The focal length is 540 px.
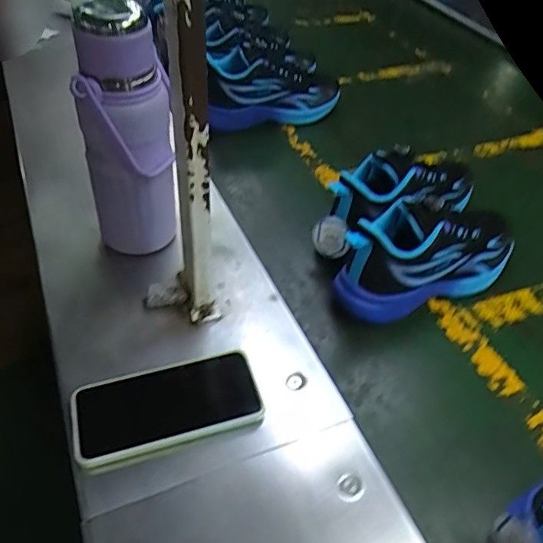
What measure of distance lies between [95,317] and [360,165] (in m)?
0.362

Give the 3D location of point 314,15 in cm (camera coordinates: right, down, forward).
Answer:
(10.7, -64.1, 134.3)

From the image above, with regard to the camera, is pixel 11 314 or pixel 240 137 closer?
pixel 240 137

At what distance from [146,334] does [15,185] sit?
0.620 m

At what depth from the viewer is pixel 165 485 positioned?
441mm

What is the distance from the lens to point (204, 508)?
0.428 meters

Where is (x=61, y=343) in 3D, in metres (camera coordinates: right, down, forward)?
(-0.221, 0.076, 0.565)

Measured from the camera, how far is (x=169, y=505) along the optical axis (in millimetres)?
429

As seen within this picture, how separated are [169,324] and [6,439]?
43.77 inches

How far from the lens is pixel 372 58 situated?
114.5 centimetres

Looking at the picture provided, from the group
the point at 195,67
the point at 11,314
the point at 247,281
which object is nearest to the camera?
the point at 195,67

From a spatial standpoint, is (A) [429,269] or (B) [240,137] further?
(B) [240,137]

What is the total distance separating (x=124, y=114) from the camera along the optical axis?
0.505m

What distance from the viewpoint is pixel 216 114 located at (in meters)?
0.823

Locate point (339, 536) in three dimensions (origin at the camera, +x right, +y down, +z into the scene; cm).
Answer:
(5.3, 20.6, 41.6)

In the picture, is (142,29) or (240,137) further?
(240,137)

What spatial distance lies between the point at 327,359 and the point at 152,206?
9.90 inches

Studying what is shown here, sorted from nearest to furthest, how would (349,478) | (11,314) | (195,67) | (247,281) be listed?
(195,67) → (349,478) → (247,281) → (11,314)

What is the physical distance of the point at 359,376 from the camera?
55.2cm

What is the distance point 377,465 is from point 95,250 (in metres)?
0.396

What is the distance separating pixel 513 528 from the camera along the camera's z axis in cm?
40.4

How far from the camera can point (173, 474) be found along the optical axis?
1.472ft

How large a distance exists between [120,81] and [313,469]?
15.21 inches
